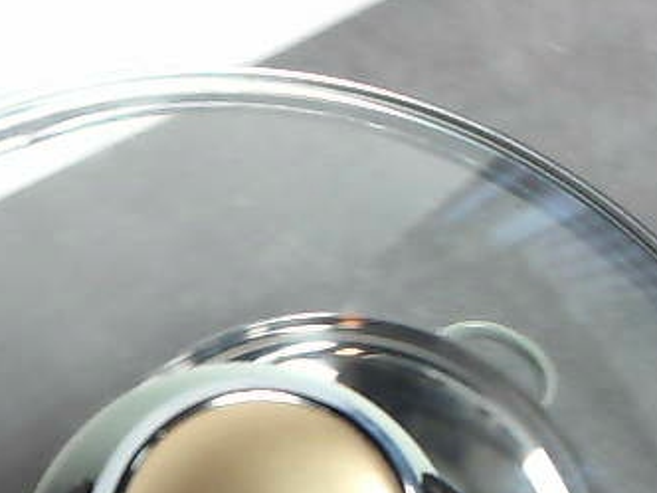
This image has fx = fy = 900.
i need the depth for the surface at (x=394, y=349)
46.8cm
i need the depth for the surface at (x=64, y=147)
78.8cm
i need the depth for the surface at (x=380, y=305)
67.1cm
